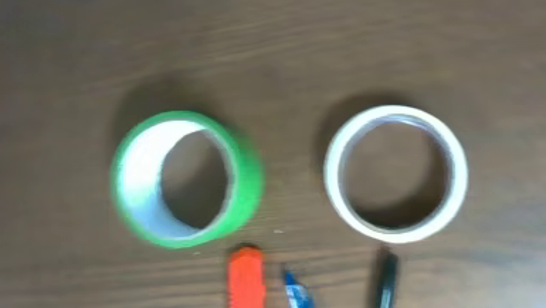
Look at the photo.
* **the spot at pixel (10, 155) distance from viewpoint:** 39.9 centimetres.
* **lens-to-spot at pixel (294, 9) distance:** 35.1 centimetres.
* **the spot at pixel (67, 2) observed depth:** 39.6 centimetres.
* **the spot at pixel (53, 158) camera distance:** 38.9 centimetres.
* **distance camera to the spot at pixel (410, 90):** 32.5 centimetres.
* **excess range of the spot at pixel (77, 112) relative to the spot at pixel (495, 144):** 7.9 centimetres.
* **3D dist the spot at pixel (10, 155) to the spot at pixel (53, 158):** 3.8 centimetres.
